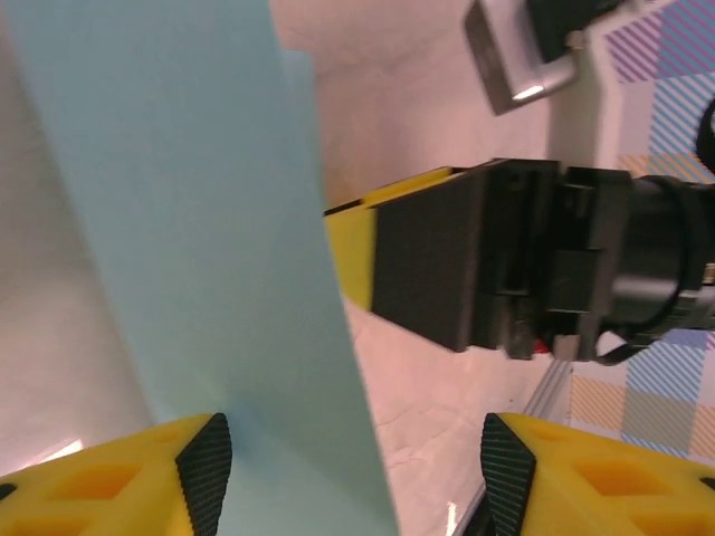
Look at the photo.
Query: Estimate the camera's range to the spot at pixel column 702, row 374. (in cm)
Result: The depth is 60.3 cm.
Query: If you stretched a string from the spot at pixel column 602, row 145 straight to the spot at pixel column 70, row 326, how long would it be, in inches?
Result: Close to 6.7 in.
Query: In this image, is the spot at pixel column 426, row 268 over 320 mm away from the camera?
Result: no
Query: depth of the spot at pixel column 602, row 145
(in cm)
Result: 14.0 cm from the camera.
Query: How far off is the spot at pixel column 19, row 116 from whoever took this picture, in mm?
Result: Looks like 106 mm.
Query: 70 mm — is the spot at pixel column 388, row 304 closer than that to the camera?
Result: no
